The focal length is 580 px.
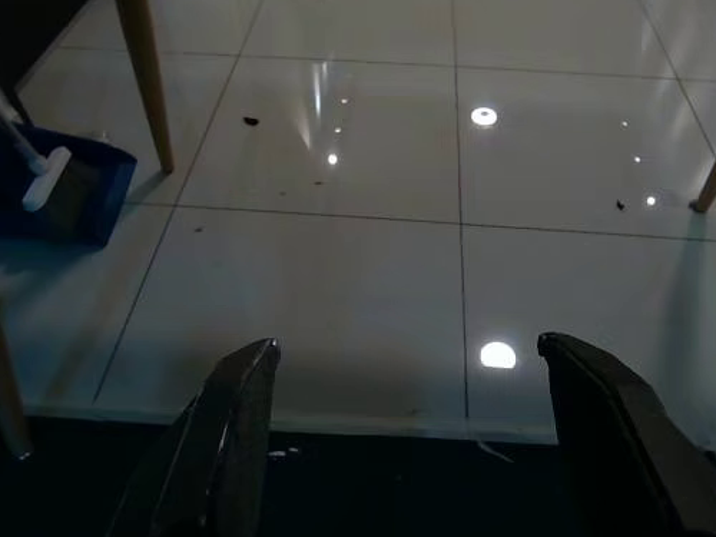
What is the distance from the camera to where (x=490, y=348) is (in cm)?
97.2

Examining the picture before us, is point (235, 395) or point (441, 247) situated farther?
point (441, 247)

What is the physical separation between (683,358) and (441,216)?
0.492 metres

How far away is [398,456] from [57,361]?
1.883 ft

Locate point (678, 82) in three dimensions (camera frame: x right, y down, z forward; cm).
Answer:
(78.4, -45.6, 142.7)

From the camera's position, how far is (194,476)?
7.3 cm

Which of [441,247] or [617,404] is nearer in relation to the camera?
[617,404]

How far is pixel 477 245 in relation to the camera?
1.115m

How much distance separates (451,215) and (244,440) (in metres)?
1.107

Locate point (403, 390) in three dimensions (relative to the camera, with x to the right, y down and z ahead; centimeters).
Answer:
(7.2, 19.2, 92.7)

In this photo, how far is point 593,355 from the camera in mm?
95

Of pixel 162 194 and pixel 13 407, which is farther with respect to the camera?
pixel 162 194

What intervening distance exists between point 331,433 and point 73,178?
28.46 inches

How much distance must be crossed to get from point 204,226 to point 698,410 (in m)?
0.917

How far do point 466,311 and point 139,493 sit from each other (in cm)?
97.3

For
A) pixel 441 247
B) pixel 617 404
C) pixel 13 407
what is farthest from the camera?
pixel 441 247

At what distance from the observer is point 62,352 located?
38.51 inches

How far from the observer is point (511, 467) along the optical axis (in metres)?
0.844

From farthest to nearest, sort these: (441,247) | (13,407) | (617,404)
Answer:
1. (441,247)
2. (13,407)
3. (617,404)

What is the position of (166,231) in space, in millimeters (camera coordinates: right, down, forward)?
(-371, -73, 1151)

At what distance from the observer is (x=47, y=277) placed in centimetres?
108.1

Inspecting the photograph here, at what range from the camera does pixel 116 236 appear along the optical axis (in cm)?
114.4

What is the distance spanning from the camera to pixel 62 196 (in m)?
1.106
